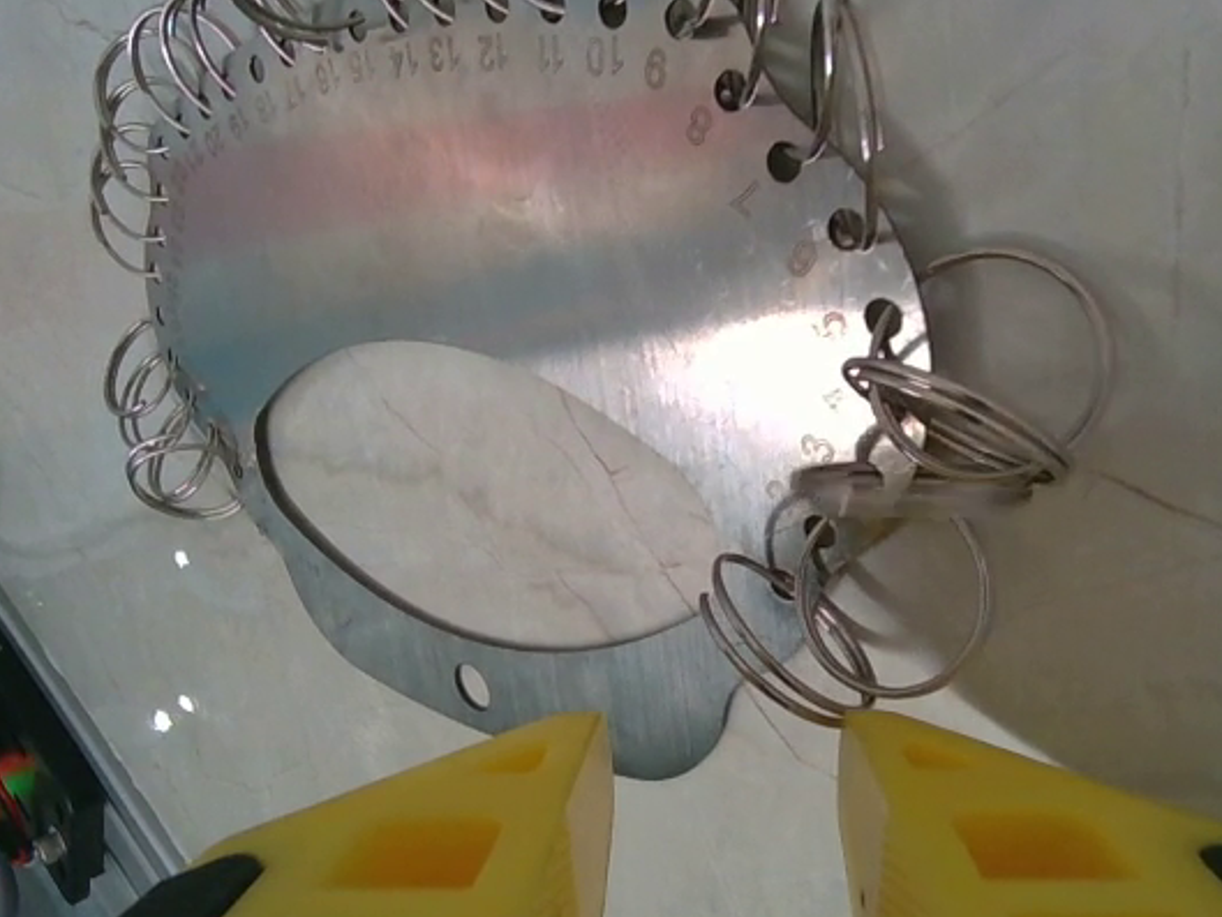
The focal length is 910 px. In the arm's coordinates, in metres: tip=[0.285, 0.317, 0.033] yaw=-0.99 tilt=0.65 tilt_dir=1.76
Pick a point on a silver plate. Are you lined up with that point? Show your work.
Silver plate: at (537, 195)
Where the gripper would land if it went straight down: (826, 672)
Gap right in the image ≈ -0.046 m
Gap up in the image ≈ 0.057 m
Image right, in the arm's axes = (cos(yaw), sin(yaw)) = (cos(-0.99), sin(-0.99)) = (0.549, -0.836)
Image up, in the arm's axes = (-sin(yaw), cos(yaw)) = (0.836, 0.549)
Move = gap right × image right + gap up × image up = -0.046 × (0.549, -0.836) + 0.057 × (0.836, 0.549) = (0.022, 0.070) m
Goal = tip + move = (0.285, 0.317) + (0.022, 0.070) = (0.307, 0.387) m
Length of the move = √(0.022² + 0.070²) = 0.073 m
Lined up (within 0.02 m)? 0.073 ≥ 0.02, so no
